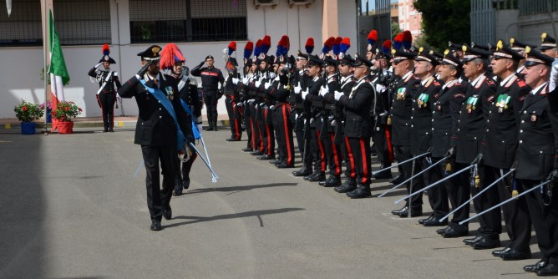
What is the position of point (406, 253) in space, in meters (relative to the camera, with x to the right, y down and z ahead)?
(1.21, 1.08, 8.63)

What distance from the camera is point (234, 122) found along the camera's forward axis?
19984mm

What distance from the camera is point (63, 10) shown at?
28.2 meters

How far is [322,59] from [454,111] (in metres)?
5.08

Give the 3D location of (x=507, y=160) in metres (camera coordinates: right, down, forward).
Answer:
(2.10, 0.20, 8.34)

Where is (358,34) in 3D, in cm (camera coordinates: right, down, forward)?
(257, -337, 2919)

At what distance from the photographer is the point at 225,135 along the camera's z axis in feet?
71.2

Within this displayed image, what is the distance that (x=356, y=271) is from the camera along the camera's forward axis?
7.98m

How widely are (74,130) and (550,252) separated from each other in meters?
18.5

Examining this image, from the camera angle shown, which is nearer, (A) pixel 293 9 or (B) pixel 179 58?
(B) pixel 179 58

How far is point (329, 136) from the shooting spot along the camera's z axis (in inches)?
531

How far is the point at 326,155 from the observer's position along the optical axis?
45.1 feet

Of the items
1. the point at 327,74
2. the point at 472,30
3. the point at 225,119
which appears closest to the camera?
the point at 327,74

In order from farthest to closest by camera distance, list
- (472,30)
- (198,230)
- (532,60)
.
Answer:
1. (472,30)
2. (198,230)
3. (532,60)

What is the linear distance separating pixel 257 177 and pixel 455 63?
5.36m

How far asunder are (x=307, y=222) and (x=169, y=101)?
6.90 ft

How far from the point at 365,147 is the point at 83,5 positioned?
1812 centimetres

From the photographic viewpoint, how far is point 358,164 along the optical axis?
12102mm

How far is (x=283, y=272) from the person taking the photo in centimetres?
798

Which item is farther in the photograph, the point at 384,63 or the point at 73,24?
the point at 73,24

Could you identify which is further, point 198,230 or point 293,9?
point 293,9

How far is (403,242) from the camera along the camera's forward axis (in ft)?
30.0

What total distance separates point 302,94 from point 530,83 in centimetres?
612
